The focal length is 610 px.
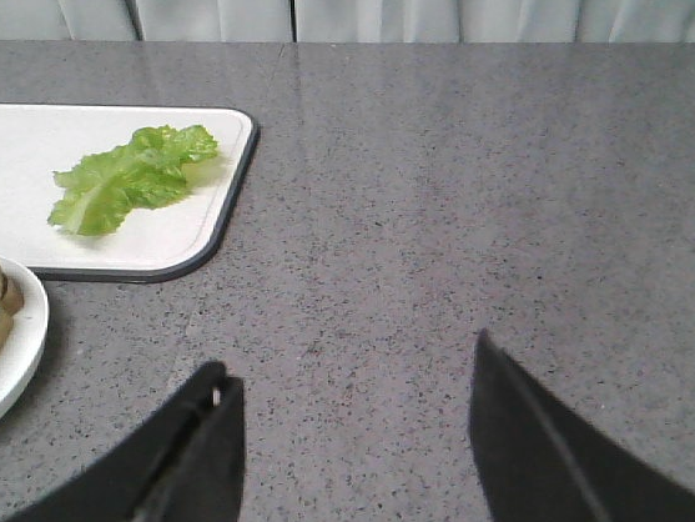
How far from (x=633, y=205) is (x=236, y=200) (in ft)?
1.039

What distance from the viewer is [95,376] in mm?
373

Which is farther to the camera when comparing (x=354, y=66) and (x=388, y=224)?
(x=354, y=66)

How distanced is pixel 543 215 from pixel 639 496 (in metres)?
0.434

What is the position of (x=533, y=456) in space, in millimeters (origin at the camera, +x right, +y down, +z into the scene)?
(25, 26, 84)

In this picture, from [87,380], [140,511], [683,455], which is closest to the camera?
[140,511]

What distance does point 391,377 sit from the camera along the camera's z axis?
368mm

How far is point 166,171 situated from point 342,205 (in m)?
0.142

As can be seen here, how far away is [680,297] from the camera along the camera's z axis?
413mm

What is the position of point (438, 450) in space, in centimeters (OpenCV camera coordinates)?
(4.8, 10.0, 33.3)

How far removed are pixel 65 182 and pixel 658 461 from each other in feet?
1.488

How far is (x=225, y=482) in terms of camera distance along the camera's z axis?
0.337 feet

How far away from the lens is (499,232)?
0.466 m

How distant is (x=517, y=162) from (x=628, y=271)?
0.147 meters

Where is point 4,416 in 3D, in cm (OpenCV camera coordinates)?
(-19.5, 8.8, 35.5)

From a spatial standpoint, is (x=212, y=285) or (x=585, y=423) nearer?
(x=585, y=423)

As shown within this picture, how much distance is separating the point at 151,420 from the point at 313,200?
0.416m

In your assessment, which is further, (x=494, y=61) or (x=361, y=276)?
(x=494, y=61)

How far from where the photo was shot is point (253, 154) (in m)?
0.556

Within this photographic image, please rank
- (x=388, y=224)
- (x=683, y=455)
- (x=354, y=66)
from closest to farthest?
1. (x=683, y=455)
2. (x=388, y=224)
3. (x=354, y=66)

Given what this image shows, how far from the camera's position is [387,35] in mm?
730

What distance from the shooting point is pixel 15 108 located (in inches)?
24.18

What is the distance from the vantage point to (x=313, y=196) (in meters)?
0.505
